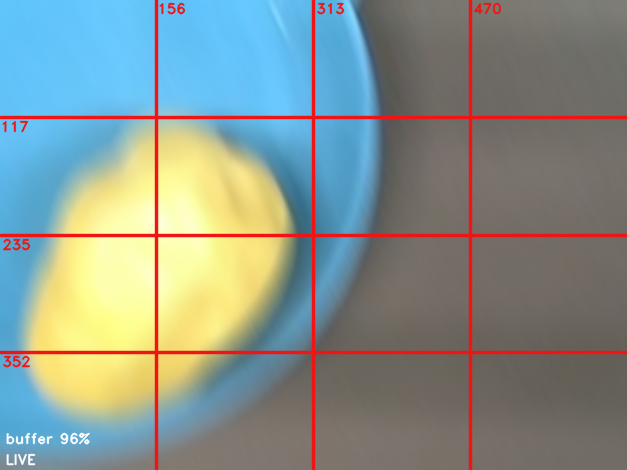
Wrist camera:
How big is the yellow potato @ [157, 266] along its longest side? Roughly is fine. 9 cm.
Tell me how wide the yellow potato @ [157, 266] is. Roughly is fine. 6 cm.
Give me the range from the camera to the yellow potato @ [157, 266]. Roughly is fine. 27 cm.
